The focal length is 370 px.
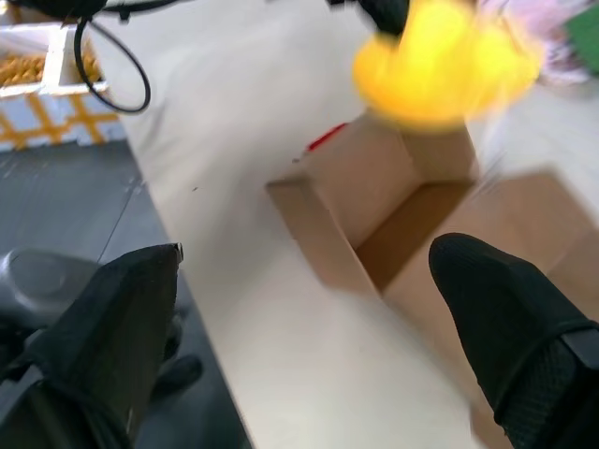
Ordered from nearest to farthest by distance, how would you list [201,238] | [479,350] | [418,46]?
[479,350]
[418,46]
[201,238]

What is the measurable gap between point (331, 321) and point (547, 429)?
20.4 centimetres

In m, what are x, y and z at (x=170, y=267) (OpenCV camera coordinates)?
(-0.030, 0.011, 0.090)

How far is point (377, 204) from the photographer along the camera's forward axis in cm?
29.4

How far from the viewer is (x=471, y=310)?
0.082 metres

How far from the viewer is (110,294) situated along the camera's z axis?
0.216ft

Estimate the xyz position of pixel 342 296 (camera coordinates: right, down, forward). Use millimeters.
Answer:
(35, 55, 273)

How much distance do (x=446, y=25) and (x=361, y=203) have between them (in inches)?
5.24

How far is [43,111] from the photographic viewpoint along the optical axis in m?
1.171

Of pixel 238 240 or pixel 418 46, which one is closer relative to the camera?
pixel 418 46

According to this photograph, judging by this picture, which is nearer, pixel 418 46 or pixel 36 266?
pixel 418 46

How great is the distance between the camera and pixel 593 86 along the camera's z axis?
0.441 m

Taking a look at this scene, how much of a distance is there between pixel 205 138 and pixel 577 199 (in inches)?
12.10

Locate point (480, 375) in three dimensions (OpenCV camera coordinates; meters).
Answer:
(0.040, 0.033, 0.078)

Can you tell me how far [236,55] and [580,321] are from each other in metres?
0.459

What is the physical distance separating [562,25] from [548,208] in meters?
0.358

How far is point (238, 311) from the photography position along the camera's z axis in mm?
264

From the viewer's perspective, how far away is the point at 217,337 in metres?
0.254

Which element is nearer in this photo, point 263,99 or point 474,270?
point 474,270

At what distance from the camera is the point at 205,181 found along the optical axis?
0.333 meters

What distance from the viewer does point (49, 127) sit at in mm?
1220

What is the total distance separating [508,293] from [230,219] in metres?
0.258

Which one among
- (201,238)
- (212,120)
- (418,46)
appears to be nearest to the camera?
(418,46)
